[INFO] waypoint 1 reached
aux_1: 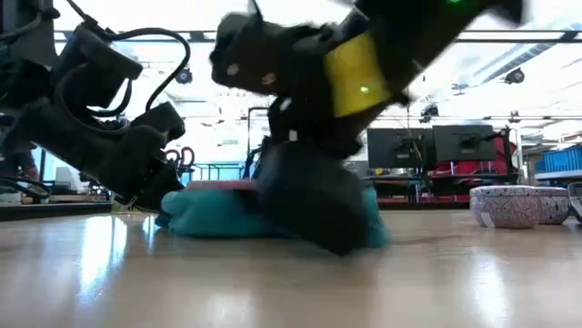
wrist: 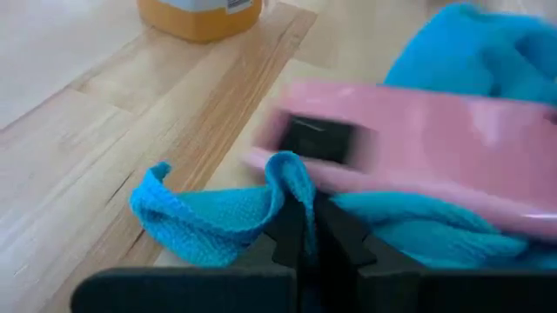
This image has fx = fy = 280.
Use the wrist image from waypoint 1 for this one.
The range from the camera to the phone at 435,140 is 11.4 cm.
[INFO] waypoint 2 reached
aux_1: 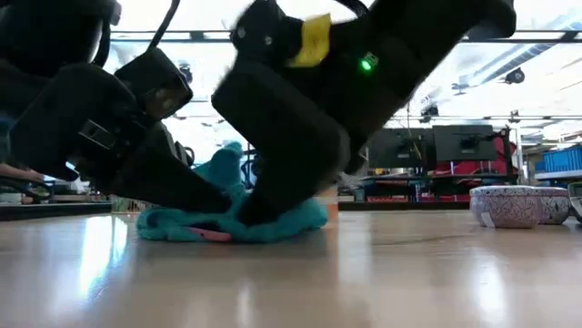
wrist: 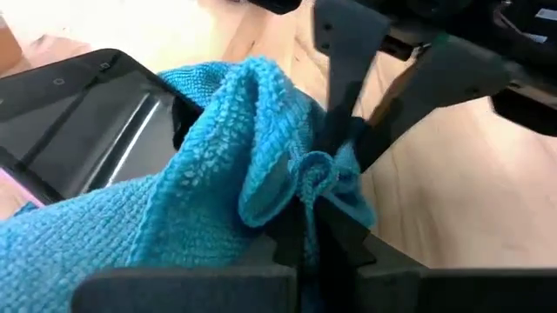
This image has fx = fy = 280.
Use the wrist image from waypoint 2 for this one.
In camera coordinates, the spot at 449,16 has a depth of 10.2 cm.
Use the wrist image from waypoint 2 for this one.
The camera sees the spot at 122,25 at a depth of 23.0 cm.
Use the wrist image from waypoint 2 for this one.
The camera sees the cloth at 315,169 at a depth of 9.9 cm.
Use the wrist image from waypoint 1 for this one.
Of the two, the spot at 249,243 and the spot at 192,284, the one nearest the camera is the spot at 192,284.
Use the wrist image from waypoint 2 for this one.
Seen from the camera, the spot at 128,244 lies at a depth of 7.7 cm.
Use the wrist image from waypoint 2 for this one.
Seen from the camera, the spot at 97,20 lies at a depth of 23.2 cm.
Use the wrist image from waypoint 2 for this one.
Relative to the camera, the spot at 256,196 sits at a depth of 8.7 cm.
